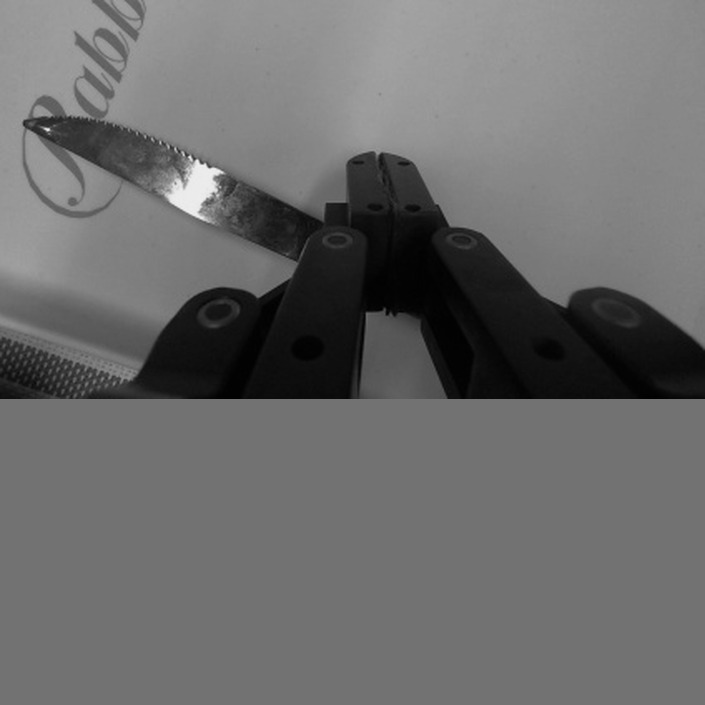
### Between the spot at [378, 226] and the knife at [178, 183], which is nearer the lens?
the spot at [378, 226]

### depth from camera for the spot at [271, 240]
about 0.109 metres

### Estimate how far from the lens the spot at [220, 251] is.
about 0.109 metres

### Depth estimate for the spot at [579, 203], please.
about 0.114 metres

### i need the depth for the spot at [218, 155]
about 0.109 metres

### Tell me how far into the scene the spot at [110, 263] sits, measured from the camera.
about 0.107 metres

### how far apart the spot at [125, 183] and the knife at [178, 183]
about 0.016 metres

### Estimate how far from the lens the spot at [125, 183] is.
about 0.107 metres

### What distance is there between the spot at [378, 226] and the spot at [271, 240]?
about 0.042 metres

